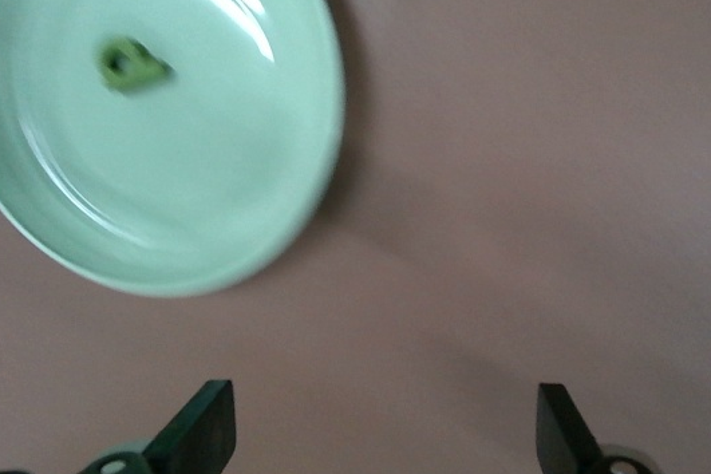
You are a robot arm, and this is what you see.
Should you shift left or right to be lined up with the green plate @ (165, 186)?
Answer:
Left
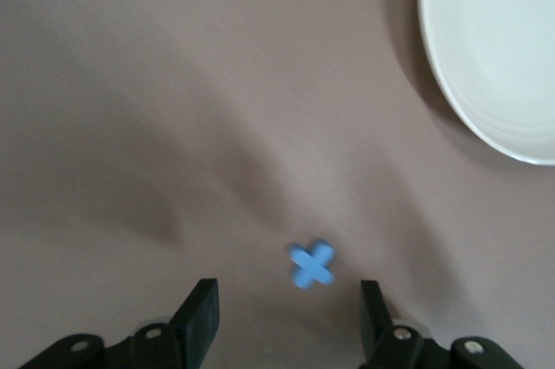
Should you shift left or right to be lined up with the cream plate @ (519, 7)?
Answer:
Right
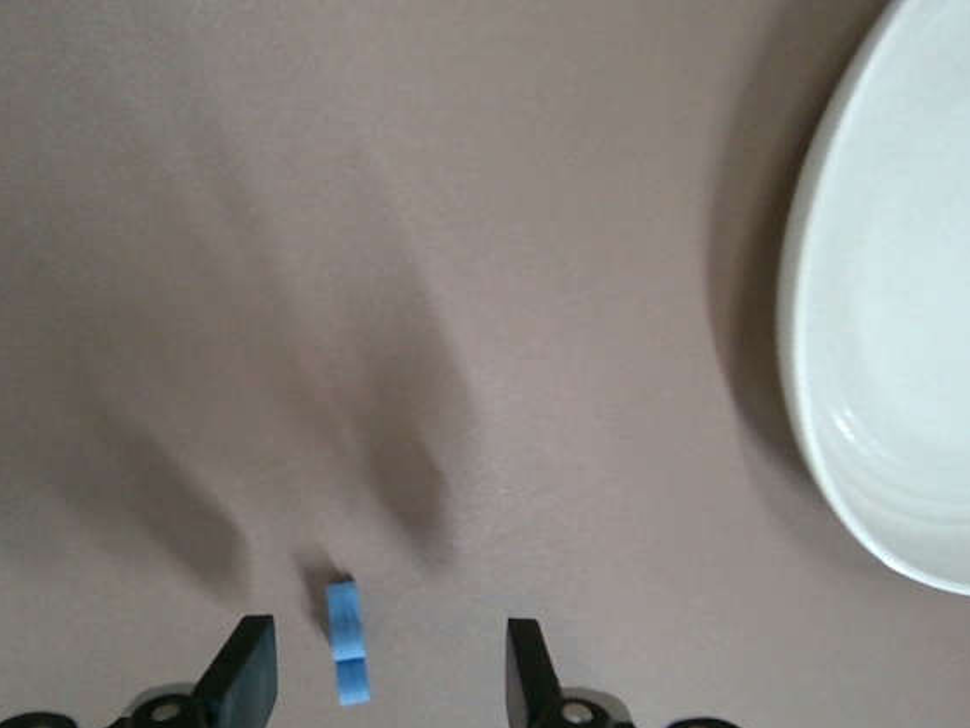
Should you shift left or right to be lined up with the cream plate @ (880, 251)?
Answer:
Right
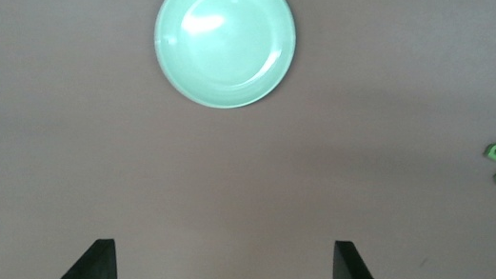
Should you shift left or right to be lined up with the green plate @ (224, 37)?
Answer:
Left
